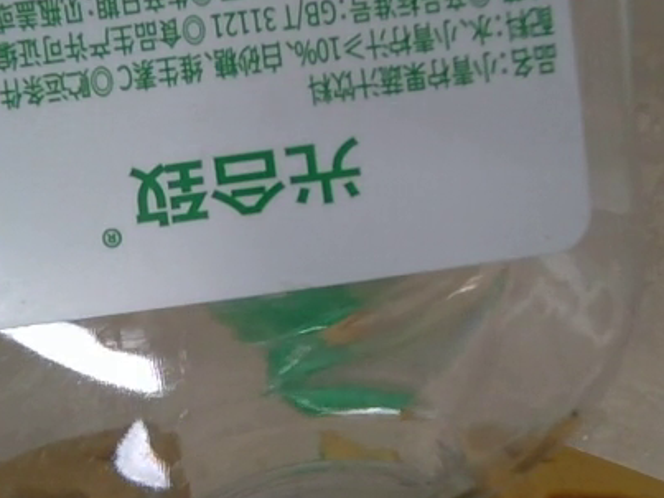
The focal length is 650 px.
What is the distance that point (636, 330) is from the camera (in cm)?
33.5

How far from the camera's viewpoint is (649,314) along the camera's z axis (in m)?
0.336

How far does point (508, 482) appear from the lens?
0.073 meters

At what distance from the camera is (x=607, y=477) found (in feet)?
0.233

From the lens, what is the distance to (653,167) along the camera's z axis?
378mm

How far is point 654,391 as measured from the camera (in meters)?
0.316

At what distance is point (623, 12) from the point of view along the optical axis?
0.449m

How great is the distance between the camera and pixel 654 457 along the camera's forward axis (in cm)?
30.3
